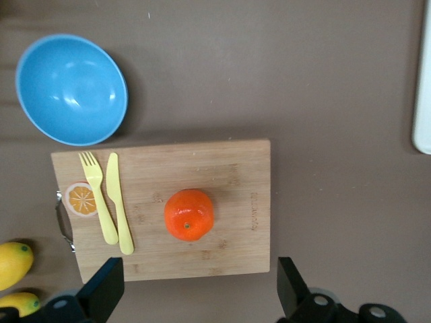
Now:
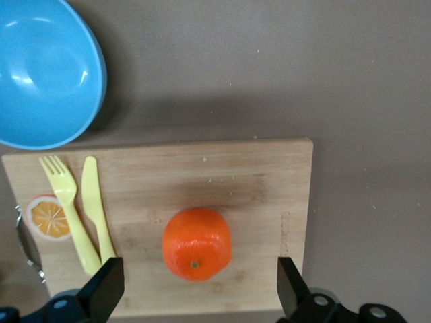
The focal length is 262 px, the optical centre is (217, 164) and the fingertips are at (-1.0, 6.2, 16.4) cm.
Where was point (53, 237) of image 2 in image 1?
[83, 214]
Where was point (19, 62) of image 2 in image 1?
[69, 89]
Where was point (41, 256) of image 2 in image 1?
[73, 230]
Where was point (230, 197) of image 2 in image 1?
[213, 182]
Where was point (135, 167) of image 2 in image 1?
[144, 160]
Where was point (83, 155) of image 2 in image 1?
[108, 151]
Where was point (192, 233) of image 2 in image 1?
[185, 204]
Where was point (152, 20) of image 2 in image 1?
[158, 60]
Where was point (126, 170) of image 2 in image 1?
[138, 162]
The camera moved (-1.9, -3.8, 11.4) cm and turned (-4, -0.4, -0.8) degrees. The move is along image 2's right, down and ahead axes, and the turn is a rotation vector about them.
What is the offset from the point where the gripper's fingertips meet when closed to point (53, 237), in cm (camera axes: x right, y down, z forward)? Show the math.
Same point in image 1: (83, 214)
Lens distortion: small
Corrected for the turn = (83, 214) rotated by (4, 0.4, 0.8) degrees = (86, 193)
Shift in y = 193 - 237 = -44 px
Pixels from centre = 193 - 164 = 29 px
Depth = (focal length * move down - pixels from centre * move ahead) / shift = (262 * (-3.8) - 29 * 11.4) / (-44) = (-995.6 - 330.6) / (-44) = -1326.2 / (-44) = 30.1 cm
Right of the camera ~ -19.1 cm
Down from the camera ~ 8.5 cm
From the fingertips = (right, down, depth) - fingertips = (-19.1, 8.5, 30.1) - (-1.0, 6.2, 16.4) = (-18.1, 2.3, 13.7) cm
Between the fingers? no
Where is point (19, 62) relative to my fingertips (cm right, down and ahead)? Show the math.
Same point in image 1: (69, 89)
Lens distortion: small
Corrected for the turn = (69, 89) rotated by (4, 0.4, 0.8) degrees = (69, 67)
Shift in x = 69 - 19 = 50 px
Pixels from centre = 69 - 217 = -148 px
Depth = (focal length * move right - pixels from centre * move ahead) / shift = (262 * (-1.9) - (-148) * 11.4) / 50 = (-497.8 - (-1687.2)) / 50 = 1189.4 / 50 = 23.8 cm
Right of the camera ~ -18.3 cm
Down from the camera ~ -9.4 cm
From the fingertips = (right, down, depth) - fingertips = (-18.3, -9.4, 23.8) - (-1.0, 6.2, 16.4) = (-17.3, -15.6, 7.4) cm
Between the fingers? no
